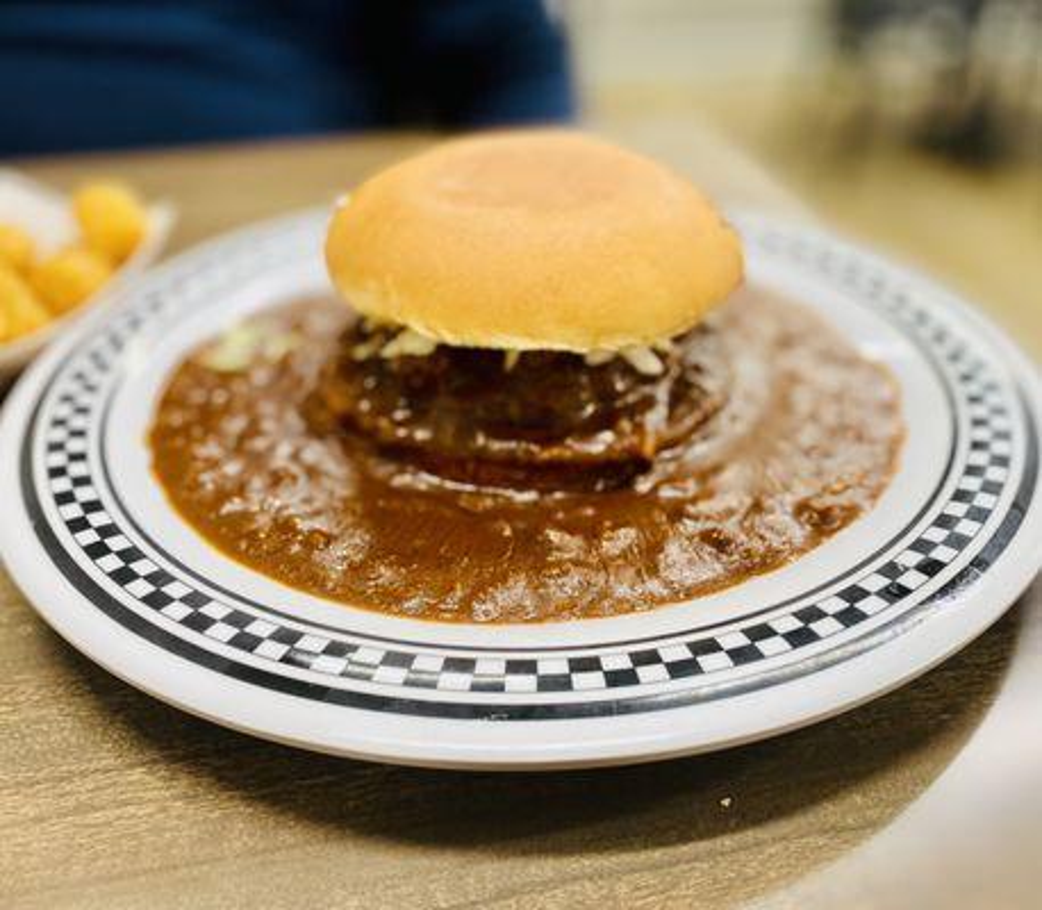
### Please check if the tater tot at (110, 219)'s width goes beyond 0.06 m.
no

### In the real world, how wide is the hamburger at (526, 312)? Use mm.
Something like 102 mm.

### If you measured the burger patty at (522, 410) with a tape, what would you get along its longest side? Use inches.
Estimated 4.1 in.

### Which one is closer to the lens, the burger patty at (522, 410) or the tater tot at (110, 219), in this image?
the burger patty

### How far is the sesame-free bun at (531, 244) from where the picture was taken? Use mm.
Roughly 401 mm.

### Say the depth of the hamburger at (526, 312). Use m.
It's 0.397 m away.

